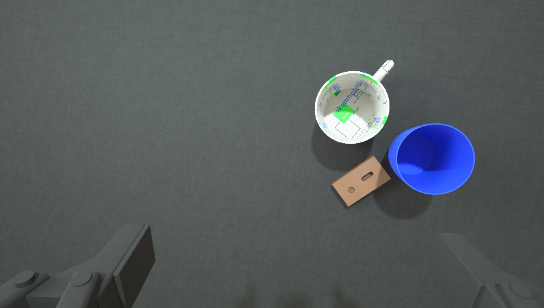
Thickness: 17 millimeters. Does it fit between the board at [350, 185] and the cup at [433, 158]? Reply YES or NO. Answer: NO
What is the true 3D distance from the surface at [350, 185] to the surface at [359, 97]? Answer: 122 millimeters
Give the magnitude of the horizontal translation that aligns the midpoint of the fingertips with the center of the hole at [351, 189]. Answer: 45 millimeters
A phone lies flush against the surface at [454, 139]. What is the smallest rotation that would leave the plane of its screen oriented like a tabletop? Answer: 88 deg
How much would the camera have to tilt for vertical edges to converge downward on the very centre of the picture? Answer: 14 deg
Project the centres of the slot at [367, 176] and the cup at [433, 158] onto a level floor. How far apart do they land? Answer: 65 millimeters
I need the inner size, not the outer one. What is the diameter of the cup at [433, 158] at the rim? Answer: 71 millimeters
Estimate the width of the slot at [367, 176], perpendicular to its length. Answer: 6 millimeters
